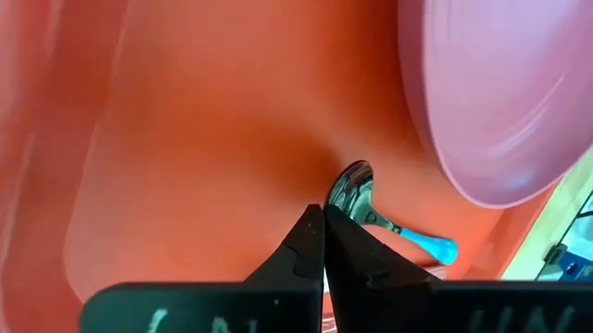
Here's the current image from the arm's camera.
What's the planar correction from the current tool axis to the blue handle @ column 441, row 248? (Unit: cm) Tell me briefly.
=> Shift 9.6 cm to the right and 7.7 cm down.
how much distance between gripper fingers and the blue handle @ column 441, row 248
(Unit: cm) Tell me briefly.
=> approx 15.5 cm
